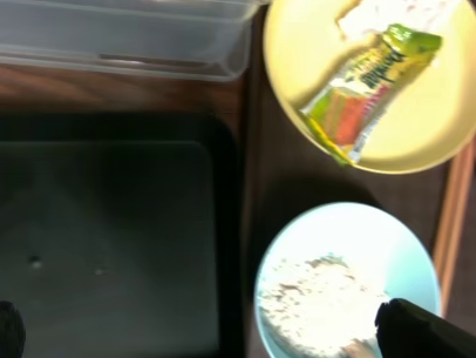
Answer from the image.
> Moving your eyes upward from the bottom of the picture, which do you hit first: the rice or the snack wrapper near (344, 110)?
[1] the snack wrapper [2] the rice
[2]
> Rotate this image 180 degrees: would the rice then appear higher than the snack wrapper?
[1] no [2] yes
[2]
